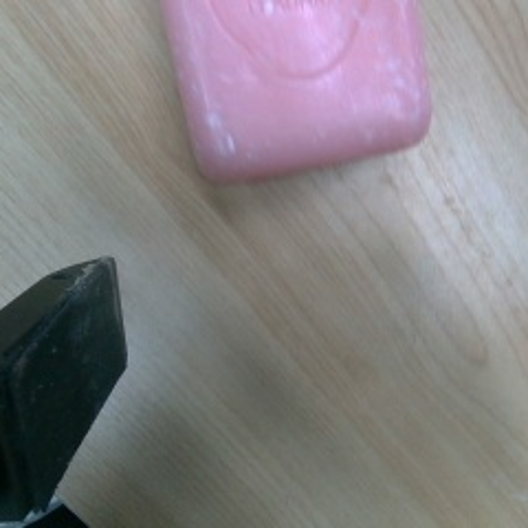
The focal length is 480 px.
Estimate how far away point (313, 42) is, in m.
0.094
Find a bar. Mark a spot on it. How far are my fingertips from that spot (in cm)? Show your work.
Where the fingertips would meet: at (347, 291), depth: about 11.2 cm
Bar: at (298, 78), depth: about 9.5 cm
Forward = object depth - fingertip depth = 9.5 - 11.2 = -1.7 cm
Right of the fingertips: about -1.1 cm
Down from the fingertips: about -4.3 cm
Total distance = sqrt(forward^2 + right^2 + down^2) = sqrt((-1.7)^2 + (-1.1)^2 + (-4.3)^2) = 4.8 cm
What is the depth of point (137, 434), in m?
0.138
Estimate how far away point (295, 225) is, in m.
0.131
